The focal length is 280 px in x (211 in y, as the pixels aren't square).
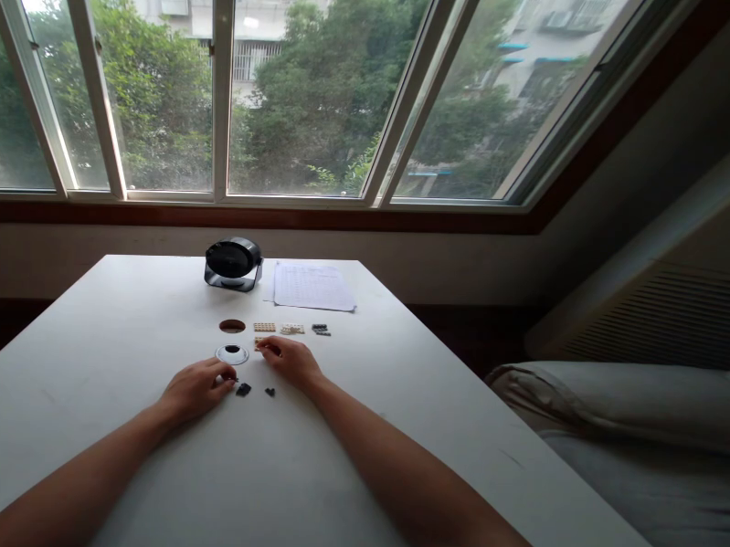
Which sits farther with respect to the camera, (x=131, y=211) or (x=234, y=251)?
(x=131, y=211)

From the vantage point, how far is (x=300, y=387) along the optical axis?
46.3cm

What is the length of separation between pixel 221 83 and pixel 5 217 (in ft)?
4.497

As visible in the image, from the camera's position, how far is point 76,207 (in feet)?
3.179

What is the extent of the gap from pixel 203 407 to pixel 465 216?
179.5cm

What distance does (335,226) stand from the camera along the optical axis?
1673 mm

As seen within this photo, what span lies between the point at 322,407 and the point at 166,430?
23.1 cm

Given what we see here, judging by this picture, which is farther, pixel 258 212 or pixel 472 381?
pixel 258 212

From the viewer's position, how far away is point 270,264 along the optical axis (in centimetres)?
94.2

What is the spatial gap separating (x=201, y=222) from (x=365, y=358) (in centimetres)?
121.8

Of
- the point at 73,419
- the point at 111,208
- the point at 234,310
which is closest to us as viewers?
the point at 73,419

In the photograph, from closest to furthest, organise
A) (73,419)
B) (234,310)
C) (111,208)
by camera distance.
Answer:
1. (73,419)
2. (234,310)
3. (111,208)

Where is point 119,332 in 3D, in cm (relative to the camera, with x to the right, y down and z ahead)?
(-49.3, 17.1, 46.0)

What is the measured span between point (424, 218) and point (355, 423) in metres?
1.558

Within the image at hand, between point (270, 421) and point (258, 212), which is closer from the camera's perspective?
point (270, 421)

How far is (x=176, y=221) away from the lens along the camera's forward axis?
4.137ft

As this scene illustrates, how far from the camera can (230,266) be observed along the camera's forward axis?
68.9 cm

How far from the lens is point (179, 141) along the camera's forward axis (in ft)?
18.238

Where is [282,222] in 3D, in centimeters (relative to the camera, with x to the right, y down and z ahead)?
(-40.5, -36.8, 151.0)

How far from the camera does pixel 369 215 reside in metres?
1.641

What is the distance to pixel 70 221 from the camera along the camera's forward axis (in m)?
1.009

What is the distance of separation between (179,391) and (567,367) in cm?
120.9

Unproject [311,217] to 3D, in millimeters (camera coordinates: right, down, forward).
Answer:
(-254, -385, 1505)
